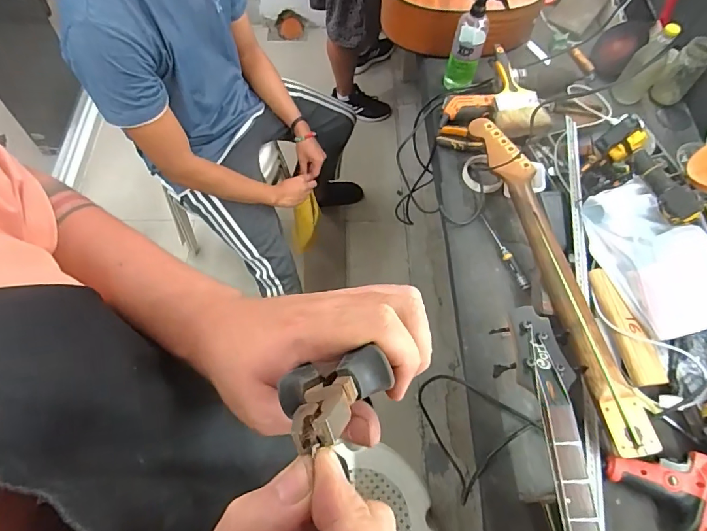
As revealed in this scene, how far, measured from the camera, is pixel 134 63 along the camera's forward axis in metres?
0.767

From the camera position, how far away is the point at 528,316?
26.78 inches

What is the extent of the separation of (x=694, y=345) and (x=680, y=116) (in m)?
0.579

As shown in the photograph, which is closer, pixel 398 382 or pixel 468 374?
pixel 398 382

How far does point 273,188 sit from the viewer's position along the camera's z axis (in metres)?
1.114

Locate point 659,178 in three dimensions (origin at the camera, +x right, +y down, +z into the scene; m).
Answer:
(0.536, -0.152, 0.760)

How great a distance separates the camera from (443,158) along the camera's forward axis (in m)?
0.932

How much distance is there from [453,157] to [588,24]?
1.767ft

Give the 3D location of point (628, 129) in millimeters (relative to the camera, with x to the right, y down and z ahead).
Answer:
(485, -239, 766)

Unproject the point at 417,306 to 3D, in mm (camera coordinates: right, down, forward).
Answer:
(35, 22, 237)

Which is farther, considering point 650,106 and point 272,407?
point 650,106

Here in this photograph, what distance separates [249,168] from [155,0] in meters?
0.432

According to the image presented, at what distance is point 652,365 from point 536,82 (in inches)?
25.73

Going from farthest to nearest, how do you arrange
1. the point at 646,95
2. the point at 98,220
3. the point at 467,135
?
the point at 646,95 > the point at 467,135 > the point at 98,220

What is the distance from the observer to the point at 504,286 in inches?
31.50

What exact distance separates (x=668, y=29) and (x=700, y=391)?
70.8 centimetres

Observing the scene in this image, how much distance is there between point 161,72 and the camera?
84.8cm

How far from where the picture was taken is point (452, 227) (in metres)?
0.857

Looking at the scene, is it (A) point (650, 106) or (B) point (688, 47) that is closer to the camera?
(B) point (688, 47)

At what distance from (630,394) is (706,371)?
151 millimetres

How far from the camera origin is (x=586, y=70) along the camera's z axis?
1.033 m

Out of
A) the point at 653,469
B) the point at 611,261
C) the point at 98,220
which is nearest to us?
the point at 98,220

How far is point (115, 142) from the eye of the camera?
1.857 metres
